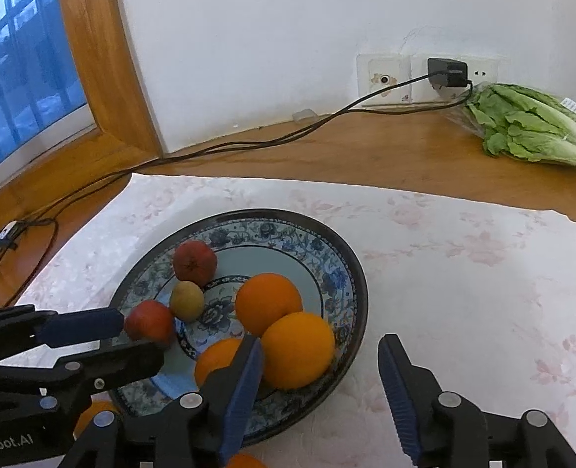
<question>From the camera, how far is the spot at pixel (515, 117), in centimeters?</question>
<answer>Around 28.2 centimeters.</answer>
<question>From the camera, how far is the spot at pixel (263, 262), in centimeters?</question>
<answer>Around 21.3 centimeters.</answer>
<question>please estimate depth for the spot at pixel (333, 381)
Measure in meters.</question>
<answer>Around 0.124 meters.</answer>
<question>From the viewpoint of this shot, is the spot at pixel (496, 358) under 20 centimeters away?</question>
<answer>Yes.</answer>
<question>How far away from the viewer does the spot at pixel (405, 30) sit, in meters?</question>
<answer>Around 0.382 meters.</answer>
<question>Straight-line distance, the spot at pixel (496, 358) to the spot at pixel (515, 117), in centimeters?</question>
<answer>Around 31.6 centimeters.</answer>
